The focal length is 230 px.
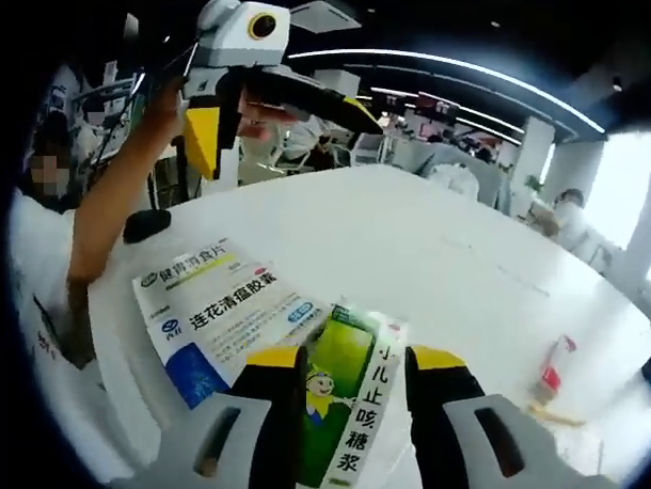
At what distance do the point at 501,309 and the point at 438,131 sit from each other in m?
3.17

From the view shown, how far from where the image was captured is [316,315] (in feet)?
0.51

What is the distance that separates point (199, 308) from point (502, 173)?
135.6 centimetres

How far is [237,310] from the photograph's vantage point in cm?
14.8

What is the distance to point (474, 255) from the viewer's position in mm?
401

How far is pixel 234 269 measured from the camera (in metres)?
0.18

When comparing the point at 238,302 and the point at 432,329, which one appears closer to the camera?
the point at 238,302

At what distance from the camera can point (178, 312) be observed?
0.13 meters

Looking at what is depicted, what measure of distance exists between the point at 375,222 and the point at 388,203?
0.488 ft

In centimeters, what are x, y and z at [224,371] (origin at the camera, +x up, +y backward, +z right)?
(-7.2, -10.8, -6.1)

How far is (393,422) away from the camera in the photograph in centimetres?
13.9

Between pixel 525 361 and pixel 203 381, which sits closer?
pixel 203 381

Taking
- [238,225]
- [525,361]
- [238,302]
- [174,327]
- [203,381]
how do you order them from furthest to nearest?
1. [238,225]
2. [525,361]
3. [238,302]
4. [174,327]
5. [203,381]

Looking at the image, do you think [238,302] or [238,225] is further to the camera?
[238,225]

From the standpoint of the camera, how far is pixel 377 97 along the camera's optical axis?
9.508 feet

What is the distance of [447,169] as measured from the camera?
97.5 cm

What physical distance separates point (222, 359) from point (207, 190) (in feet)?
6.60

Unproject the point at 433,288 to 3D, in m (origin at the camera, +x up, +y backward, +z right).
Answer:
(-0.064, -0.296, 0.155)

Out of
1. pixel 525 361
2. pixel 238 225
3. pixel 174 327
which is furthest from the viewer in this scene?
pixel 238 225

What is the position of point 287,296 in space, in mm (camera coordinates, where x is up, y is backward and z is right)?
(-39, -167, -29)

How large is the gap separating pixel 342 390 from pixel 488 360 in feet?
0.68

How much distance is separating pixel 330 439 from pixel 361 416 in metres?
0.02

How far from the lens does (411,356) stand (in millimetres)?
93
